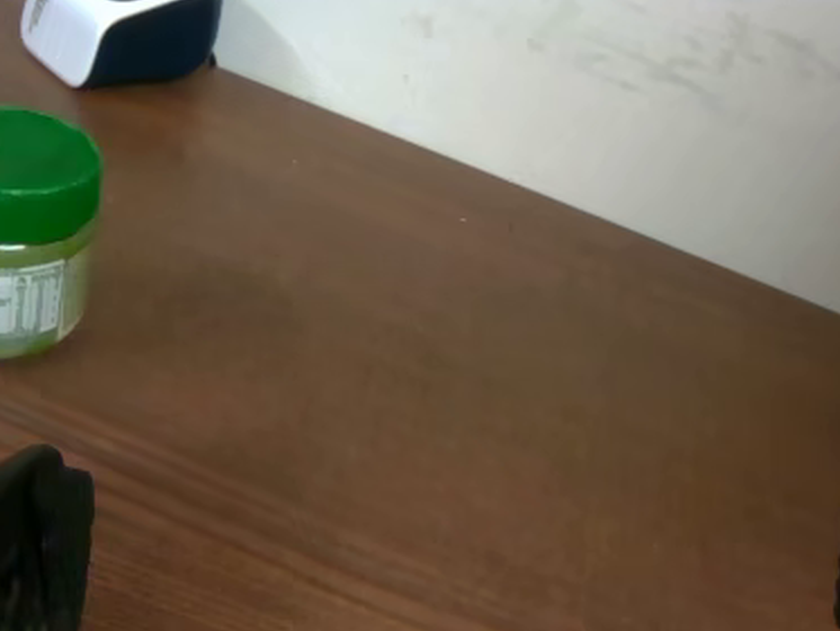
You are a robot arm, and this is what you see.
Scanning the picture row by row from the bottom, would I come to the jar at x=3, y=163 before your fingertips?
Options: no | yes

no

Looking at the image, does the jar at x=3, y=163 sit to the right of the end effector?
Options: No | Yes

No

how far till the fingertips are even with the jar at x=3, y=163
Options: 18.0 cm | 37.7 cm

18.0 cm

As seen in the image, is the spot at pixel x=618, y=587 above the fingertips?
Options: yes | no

no

